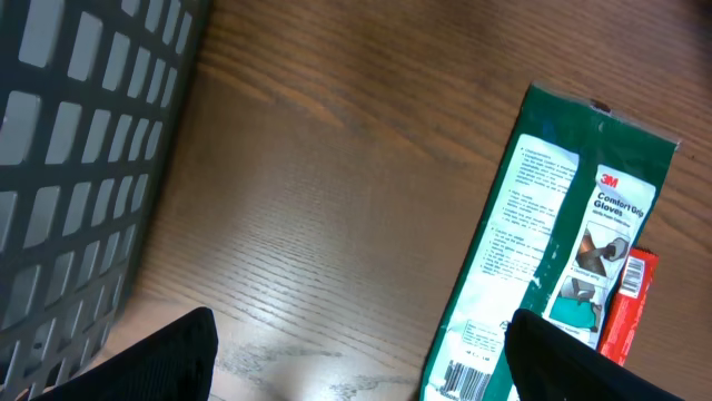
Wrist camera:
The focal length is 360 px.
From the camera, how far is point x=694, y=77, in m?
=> 0.299
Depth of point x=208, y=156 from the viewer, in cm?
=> 28.9
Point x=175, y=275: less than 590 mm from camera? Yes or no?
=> Yes
